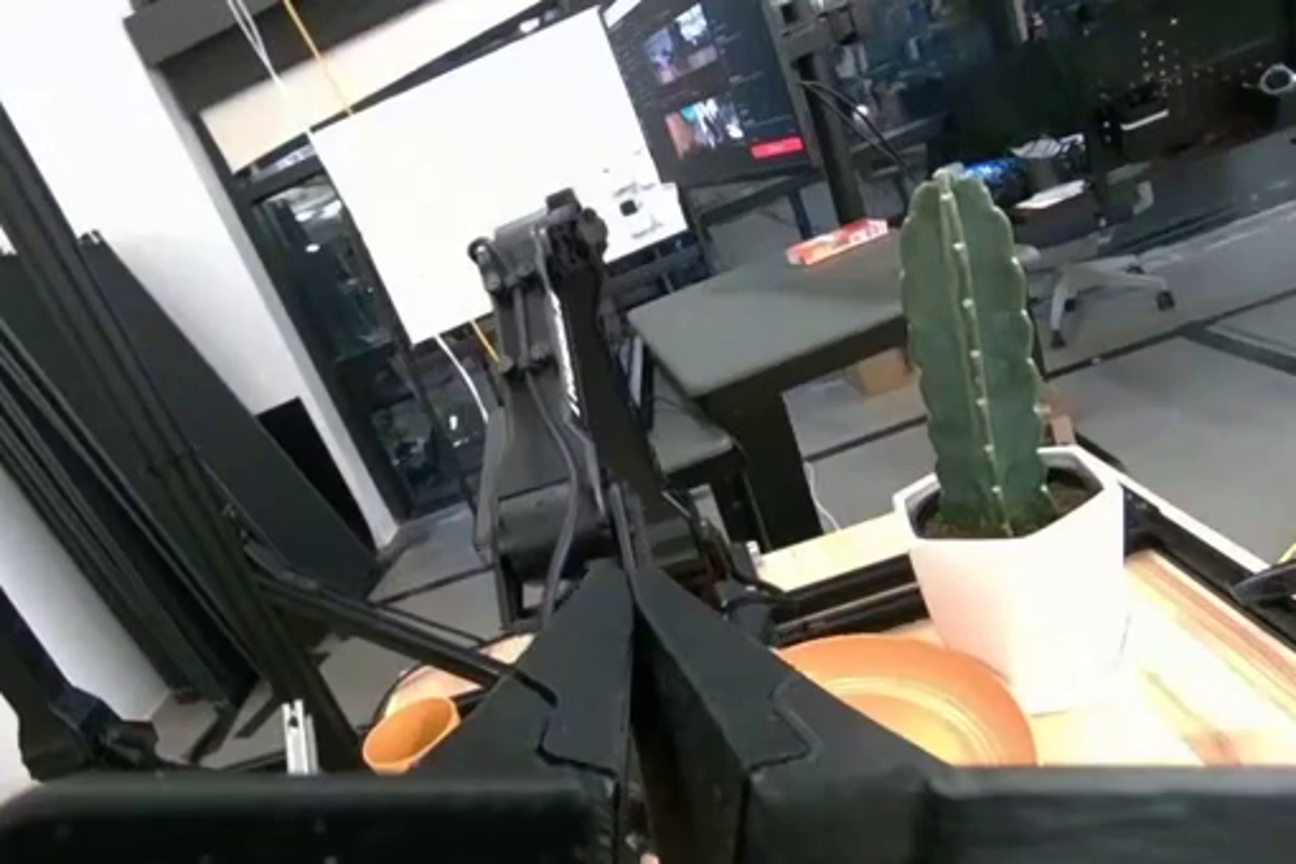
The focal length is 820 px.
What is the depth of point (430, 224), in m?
3.210
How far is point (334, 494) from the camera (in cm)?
369.9
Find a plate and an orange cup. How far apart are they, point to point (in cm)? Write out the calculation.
Plate: at (921, 687), depth ≈ 58.6 cm
Orange cup: at (400, 738), depth ≈ 65.5 cm
Difference across the image ≈ 39.1 cm
Depth difference = 65.5 − 58.6 = 6.9 cm
Distance = √(difference across the image² + depth difference²) = √(39.1² + 6.9²) = 39.7 cm
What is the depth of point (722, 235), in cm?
331.9
